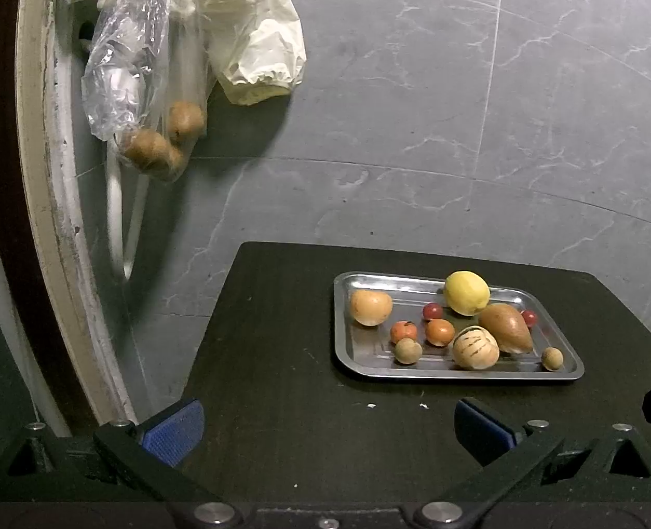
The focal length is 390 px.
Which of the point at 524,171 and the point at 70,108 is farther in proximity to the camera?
the point at 524,171

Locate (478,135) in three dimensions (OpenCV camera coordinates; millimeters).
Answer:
(253, -219, 574)

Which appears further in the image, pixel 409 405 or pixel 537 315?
pixel 537 315

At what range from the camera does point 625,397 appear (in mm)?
351

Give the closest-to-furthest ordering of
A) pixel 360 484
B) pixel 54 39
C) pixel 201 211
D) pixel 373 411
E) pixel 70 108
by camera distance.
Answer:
pixel 360 484 → pixel 373 411 → pixel 54 39 → pixel 70 108 → pixel 201 211

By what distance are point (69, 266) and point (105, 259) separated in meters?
0.11

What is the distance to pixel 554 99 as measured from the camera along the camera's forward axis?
532 mm

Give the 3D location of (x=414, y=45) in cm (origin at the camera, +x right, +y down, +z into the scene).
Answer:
(13.6, -34.3, 51.1)

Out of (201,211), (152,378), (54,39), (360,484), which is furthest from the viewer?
(152,378)

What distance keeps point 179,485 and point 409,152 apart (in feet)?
1.97

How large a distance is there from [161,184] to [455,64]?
0.53 meters

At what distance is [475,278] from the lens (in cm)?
47.8

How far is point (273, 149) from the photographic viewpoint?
0.59m

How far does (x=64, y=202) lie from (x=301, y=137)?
1.267 feet

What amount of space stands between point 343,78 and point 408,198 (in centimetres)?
22.6

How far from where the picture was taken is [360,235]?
0.66 m

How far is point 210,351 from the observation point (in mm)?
389

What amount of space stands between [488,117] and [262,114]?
0.36 m

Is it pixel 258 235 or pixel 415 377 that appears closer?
pixel 415 377

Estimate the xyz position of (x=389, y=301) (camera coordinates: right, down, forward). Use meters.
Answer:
(0.075, 0.044, 0.446)

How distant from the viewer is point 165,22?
34.4 centimetres

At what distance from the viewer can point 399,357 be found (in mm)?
390

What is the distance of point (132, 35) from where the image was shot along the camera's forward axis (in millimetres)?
333
